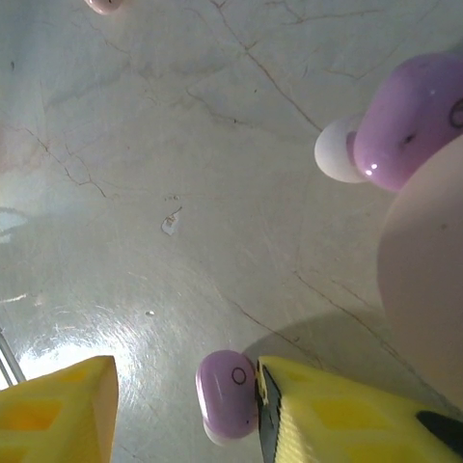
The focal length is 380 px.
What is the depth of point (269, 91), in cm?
8.8
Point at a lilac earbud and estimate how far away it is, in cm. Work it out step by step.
Pixel: (228, 394)
Edges: (224, 350), (228, 440)
Apparent span = √((228 - 224)² + (440 - 350)²) = 90 px
Real span ≈ 2.2 cm
Depth = focal length · real span / apparent span = 380 · 2.2 / 90 = 9.3 cm
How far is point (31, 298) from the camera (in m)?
0.21
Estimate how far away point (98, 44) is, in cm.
13.5
